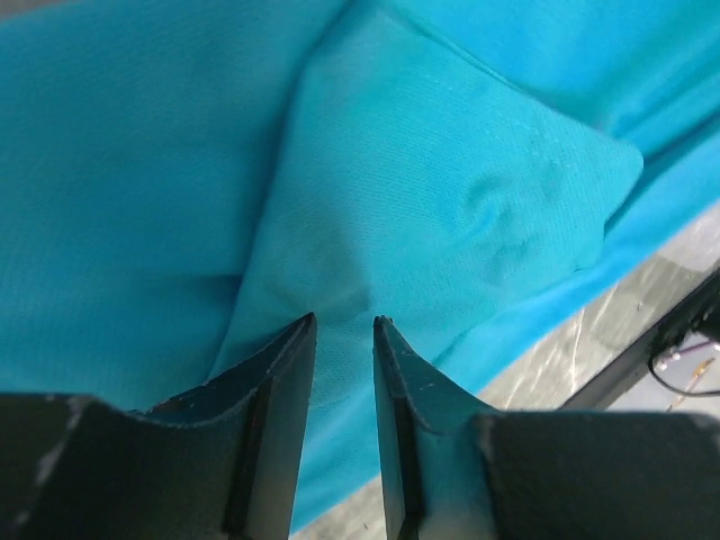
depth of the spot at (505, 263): 210 mm
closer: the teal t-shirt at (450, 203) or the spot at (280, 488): the spot at (280, 488)
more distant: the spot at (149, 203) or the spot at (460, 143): the spot at (460, 143)
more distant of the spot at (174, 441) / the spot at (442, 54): the spot at (442, 54)
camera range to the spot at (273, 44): 107 mm
